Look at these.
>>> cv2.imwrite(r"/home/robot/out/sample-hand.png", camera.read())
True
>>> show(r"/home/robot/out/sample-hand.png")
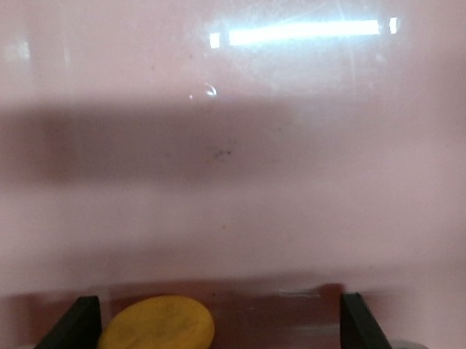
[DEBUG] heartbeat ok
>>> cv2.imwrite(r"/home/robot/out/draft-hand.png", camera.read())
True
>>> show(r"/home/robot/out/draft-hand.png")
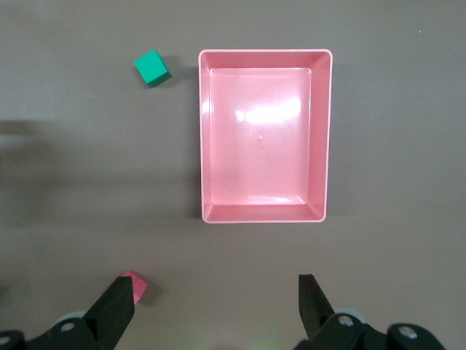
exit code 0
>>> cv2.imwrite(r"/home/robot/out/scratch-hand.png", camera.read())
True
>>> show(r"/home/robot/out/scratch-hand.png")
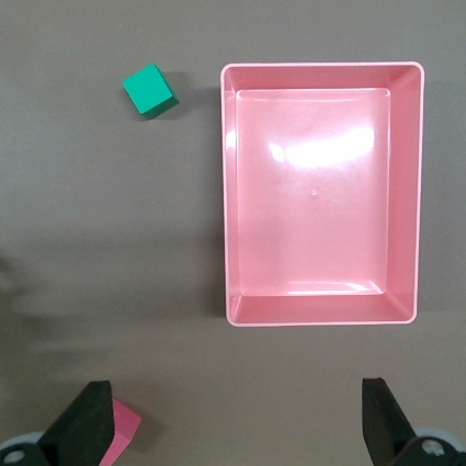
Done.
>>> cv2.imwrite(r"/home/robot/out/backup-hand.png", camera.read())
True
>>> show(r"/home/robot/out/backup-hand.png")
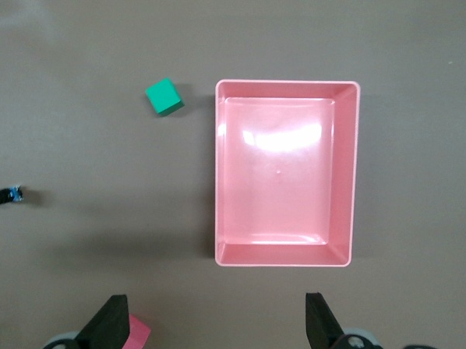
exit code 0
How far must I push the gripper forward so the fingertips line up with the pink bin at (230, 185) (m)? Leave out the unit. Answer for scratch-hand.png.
0.403
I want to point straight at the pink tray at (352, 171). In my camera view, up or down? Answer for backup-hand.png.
up
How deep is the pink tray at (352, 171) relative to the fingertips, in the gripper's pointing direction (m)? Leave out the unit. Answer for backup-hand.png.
0.371
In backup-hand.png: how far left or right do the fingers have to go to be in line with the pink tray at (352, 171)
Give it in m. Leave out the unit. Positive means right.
+0.217
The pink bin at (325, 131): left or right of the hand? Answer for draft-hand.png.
right
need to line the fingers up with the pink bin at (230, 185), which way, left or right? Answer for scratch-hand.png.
left
